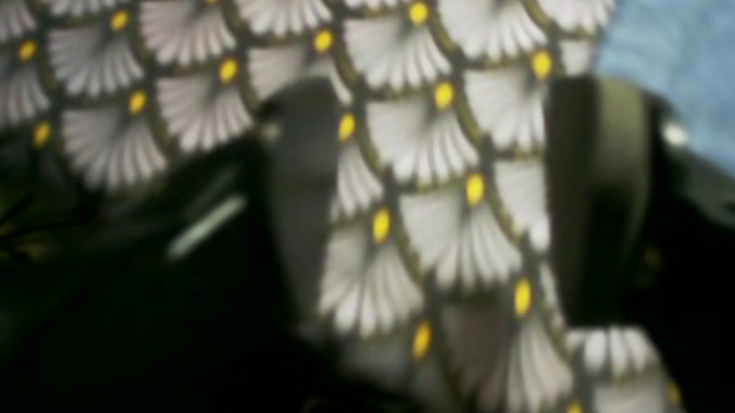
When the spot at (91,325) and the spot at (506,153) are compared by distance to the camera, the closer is the spot at (91,325).
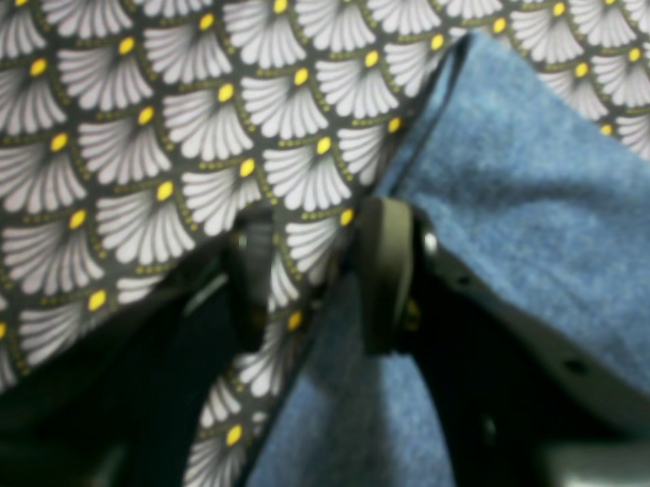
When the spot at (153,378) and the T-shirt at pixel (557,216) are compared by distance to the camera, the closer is the spot at (153,378).
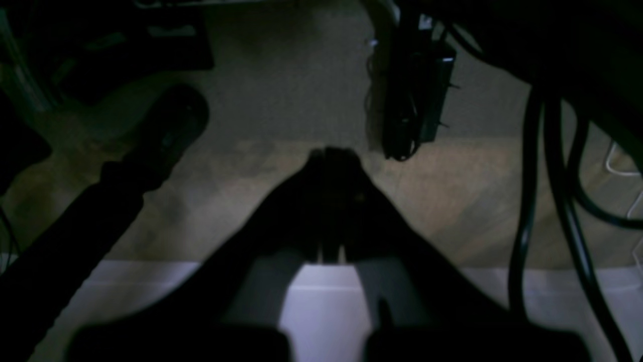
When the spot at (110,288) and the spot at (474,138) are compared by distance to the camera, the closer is the spot at (474,138).
